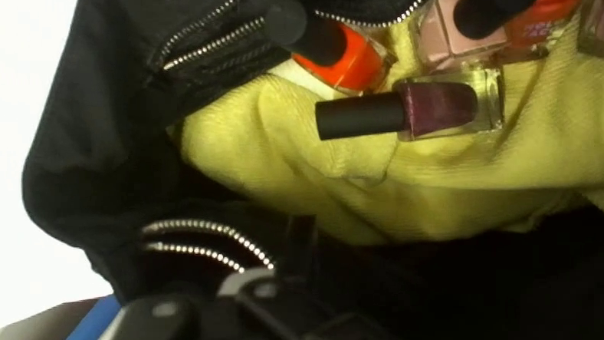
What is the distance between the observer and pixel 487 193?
25.7 cm

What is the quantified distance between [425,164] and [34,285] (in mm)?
412

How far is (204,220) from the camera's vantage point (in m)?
0.185

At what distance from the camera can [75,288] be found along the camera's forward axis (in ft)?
1.700

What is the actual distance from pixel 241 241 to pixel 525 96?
0.134 metres

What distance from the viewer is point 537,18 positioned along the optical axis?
0.634 ft

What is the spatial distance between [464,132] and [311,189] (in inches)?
3.29

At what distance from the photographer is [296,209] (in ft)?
0.936

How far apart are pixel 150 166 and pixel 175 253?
0.183ft

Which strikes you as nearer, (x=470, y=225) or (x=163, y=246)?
(x=163, y=246)

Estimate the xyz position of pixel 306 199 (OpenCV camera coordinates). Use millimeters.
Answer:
(3, 15, 284)

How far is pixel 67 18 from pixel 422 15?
0.705ft

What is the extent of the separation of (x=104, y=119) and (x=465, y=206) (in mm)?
164

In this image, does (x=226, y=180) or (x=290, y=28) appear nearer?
(x=290, y=28)

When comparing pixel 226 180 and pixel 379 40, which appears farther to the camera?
pixel 226 180

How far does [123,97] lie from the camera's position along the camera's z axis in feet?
0.638

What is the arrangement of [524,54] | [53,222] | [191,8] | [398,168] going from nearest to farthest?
[53,222]
[191,8]
[524,54]
[398,168]

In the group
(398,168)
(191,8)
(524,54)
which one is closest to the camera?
(191,8)

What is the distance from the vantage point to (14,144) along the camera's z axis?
1.361 ft

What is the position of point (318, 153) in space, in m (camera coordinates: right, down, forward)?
(0.008, -0.008, 0.267)

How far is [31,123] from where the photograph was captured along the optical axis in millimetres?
396

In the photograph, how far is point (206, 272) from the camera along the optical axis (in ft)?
0.624

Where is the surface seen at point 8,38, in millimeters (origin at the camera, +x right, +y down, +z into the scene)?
(-174, -79, 356)
